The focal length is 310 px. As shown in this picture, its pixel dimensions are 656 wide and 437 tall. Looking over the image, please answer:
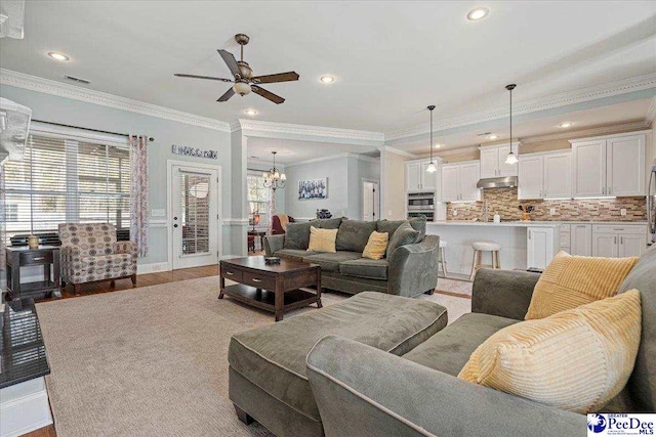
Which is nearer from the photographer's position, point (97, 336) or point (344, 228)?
point (97, 336)

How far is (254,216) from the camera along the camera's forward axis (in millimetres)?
9664

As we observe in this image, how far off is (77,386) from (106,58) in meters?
3.70

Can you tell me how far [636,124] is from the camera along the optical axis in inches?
212

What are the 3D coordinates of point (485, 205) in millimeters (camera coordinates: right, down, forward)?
(3503, -297, 6918)

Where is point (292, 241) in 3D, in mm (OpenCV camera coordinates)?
(-561, 358, 4934)

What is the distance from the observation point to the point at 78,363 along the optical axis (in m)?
2.20

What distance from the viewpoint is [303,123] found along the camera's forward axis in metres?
6.44

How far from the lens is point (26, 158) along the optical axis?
4.28m

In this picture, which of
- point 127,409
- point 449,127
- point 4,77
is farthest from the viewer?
point 449,127

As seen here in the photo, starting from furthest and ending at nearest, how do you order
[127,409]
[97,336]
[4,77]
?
[4,77] > [97,336] > [127,409]

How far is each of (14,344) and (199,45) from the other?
10.4ft

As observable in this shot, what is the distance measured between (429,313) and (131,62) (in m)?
4.44

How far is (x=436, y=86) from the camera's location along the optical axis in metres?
4.52

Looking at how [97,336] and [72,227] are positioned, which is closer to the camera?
[97,336]

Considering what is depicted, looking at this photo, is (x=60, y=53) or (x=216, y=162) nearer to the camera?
(x=60, y=53)

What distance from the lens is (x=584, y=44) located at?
3.41 m

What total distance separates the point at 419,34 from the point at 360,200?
5864 millimetres

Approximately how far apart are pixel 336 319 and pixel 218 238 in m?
5.24

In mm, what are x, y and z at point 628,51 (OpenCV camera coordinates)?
(3404, -1890, 3516)

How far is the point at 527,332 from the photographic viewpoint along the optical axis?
0.70 meters

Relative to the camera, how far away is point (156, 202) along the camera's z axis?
5535 millimetres

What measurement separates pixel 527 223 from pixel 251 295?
3.88 m
